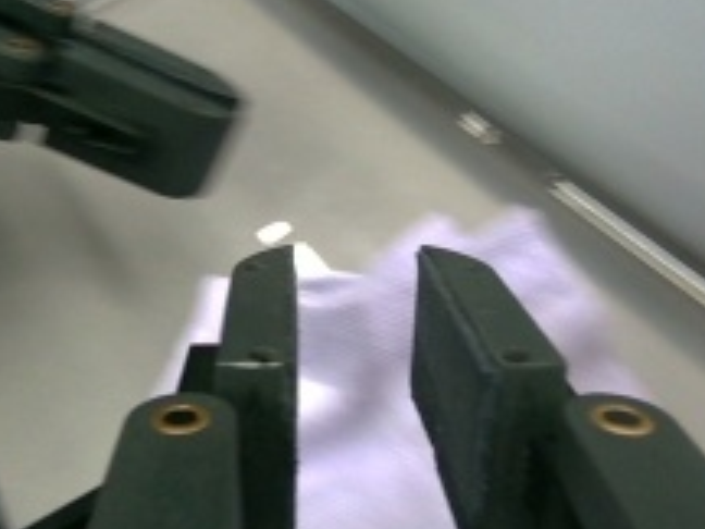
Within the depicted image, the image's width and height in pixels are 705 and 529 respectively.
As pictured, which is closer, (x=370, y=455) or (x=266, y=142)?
(x=370, y=455)

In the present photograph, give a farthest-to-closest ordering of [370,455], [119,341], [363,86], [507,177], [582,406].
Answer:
[363,86] > [507,177] > [119,341] > [370,455] > [582,406]

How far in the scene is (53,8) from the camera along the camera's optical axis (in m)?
0.153

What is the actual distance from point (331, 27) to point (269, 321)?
0.201 metres

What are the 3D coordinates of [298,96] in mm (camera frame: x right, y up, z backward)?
(-19, 58, -242)

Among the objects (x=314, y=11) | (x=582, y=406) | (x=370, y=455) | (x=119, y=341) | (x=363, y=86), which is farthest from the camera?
(x=314, y=11)

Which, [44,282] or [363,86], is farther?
[363,86]

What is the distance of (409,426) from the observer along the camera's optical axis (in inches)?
6.77

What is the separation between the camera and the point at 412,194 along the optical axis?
213mm

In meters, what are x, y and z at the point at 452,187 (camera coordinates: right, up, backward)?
(0.029, 0.023, -0.213)

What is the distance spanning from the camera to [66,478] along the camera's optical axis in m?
0.171

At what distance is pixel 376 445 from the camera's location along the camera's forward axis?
17.0 cm

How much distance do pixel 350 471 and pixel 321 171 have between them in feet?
0.313

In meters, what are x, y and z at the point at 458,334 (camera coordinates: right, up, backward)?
(0.012, -0.008, -0.085)

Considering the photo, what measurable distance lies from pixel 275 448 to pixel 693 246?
0.148 metres

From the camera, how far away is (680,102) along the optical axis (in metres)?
0.160

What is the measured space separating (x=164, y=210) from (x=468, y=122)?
99mm

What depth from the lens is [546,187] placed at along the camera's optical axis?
0.209m

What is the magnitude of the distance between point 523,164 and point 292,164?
7.0cm

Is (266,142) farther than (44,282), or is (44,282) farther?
(266,142)

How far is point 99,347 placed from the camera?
0.192 m

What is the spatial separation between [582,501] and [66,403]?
0.152 m

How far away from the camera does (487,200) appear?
20.9 cm
